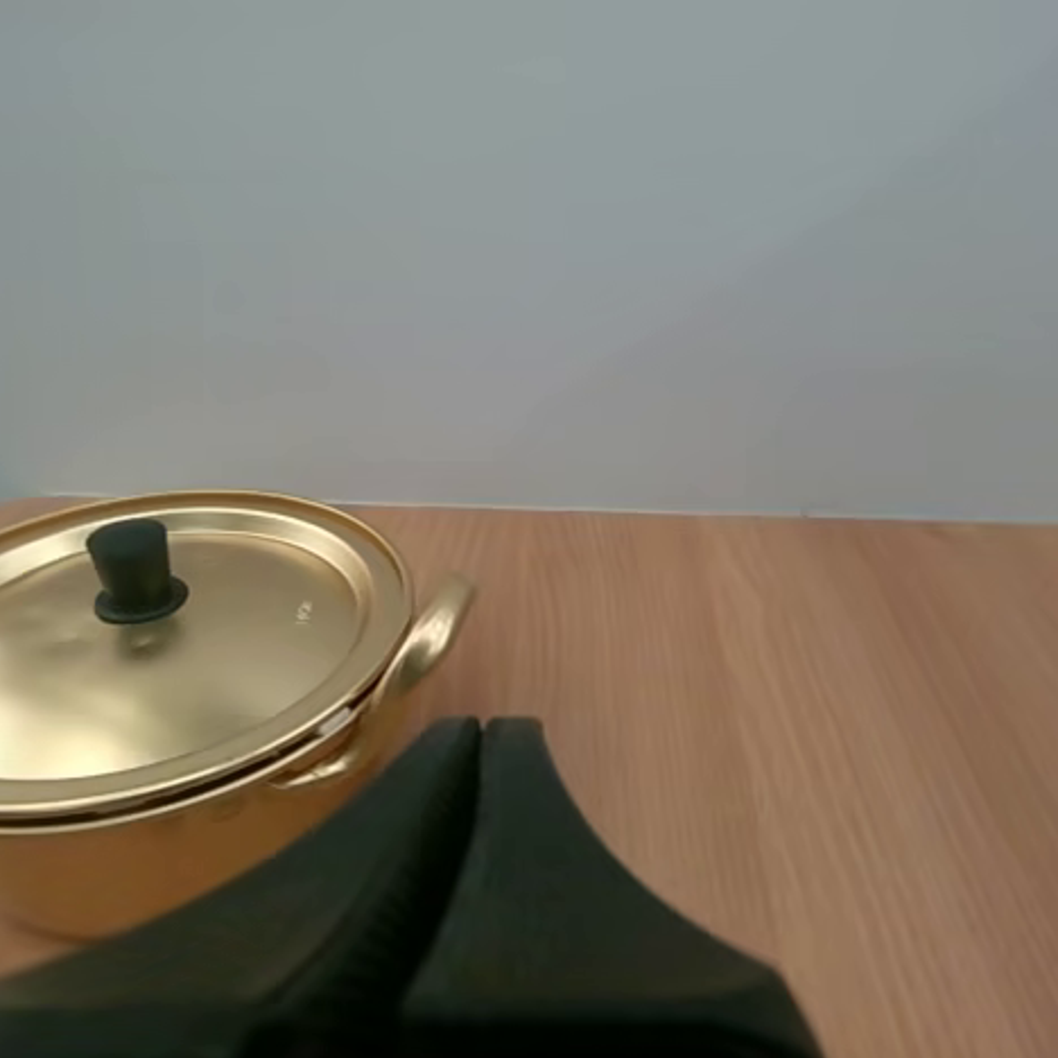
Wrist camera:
Which border of the frame, left or right, lies nearest the lid?
Options: left | right
left
Would the round gold metal pot at (x=109, y=765) be right of centre in a horizontally flipped copy of this image?
Options: no | yes
yes
